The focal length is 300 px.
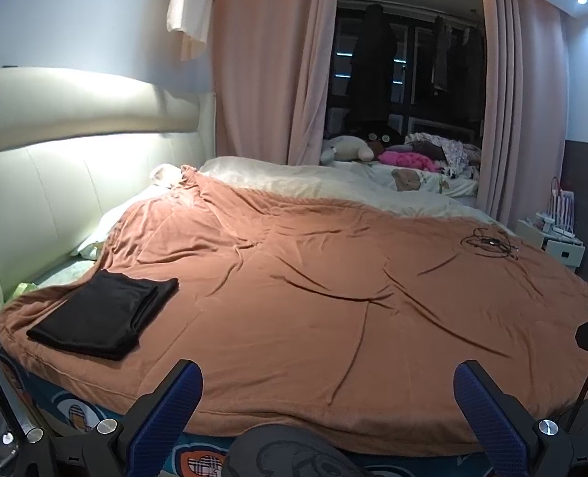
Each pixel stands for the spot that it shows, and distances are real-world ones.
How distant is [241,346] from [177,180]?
0.91 metres

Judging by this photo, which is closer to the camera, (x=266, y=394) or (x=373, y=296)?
(x=266, y=394)

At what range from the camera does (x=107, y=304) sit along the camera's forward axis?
0.54 meters

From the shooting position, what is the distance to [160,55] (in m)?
1.30

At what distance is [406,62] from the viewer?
7.635ft

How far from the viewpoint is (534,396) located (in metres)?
0.29

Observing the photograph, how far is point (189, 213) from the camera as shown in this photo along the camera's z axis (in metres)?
0.94

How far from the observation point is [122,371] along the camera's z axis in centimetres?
37.5

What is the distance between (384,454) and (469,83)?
2.51 metres

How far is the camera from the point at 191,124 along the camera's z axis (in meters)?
1.64

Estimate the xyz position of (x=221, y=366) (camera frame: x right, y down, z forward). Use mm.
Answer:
(-108, 181, 399)

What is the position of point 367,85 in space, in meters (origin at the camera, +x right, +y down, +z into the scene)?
(0.524, -1.182, 2.050)

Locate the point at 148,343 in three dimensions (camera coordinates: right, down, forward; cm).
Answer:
(-24.8, 16.7, 44.3)

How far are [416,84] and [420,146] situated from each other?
0.88 metres

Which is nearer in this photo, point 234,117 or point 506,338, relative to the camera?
point 506,338

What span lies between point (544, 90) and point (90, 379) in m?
2.58

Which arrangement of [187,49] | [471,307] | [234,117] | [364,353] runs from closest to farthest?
[364,353]
[471,307]
[187,49]
[234,117]

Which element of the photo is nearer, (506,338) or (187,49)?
(506,338)

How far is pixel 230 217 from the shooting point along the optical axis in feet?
3.75

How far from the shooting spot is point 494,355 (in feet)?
1.39

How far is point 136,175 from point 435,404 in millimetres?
1244

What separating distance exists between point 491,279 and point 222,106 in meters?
1.78

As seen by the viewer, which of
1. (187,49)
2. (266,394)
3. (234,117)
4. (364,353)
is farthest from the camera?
(234,117)
